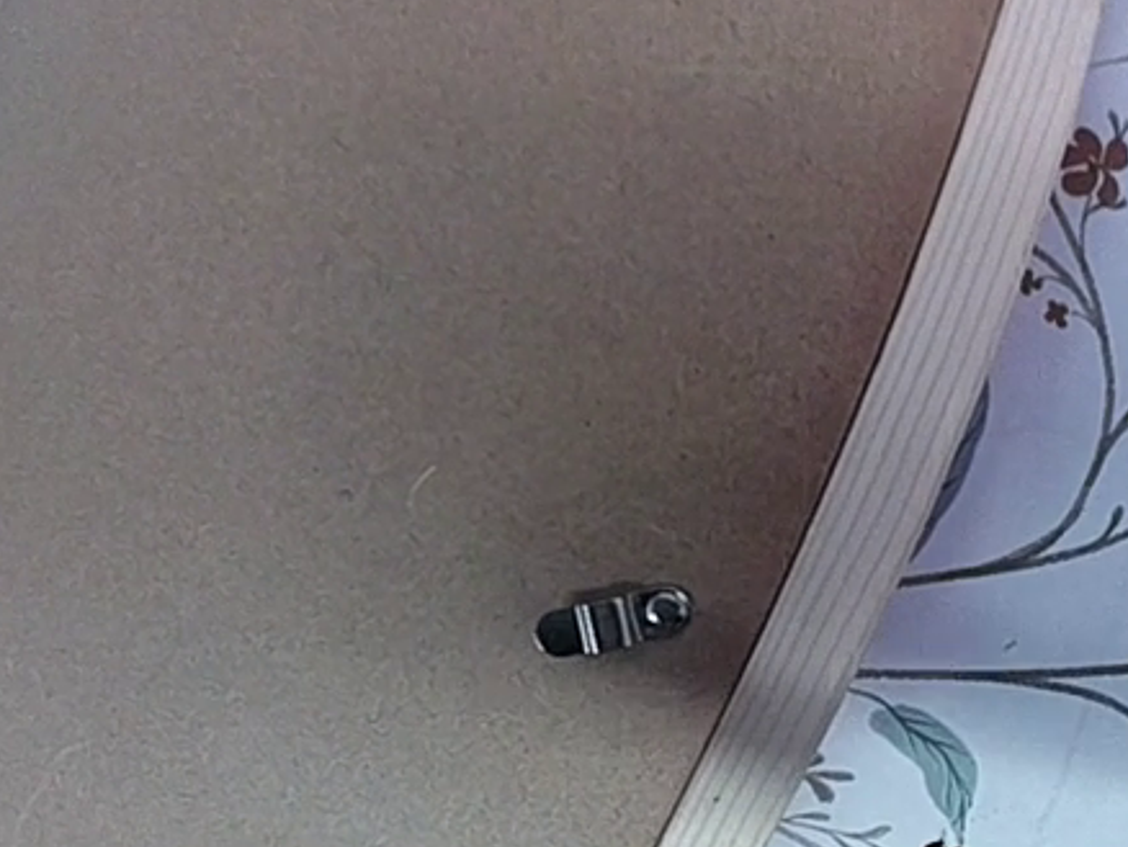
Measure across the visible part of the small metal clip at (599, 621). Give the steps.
Actual size ≈ 2.5 cm
Opposite edges: (536, 638), (690, 599)
Size in the image = √((690 - 536)² + (638 - 599)²) = 159 px
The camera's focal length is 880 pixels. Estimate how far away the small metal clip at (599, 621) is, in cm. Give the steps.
Distance = focal length × actual size / size in the image = 880 × 2.5 / 159 = 13.8 cm
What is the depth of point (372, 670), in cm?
14.8
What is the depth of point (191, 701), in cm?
16.2
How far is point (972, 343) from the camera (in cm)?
11.7
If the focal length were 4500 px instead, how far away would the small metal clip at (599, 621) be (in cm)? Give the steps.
Distance = focal length × actual size / size in the image = 4500 × 2.5 / 159 = 70.8 cm
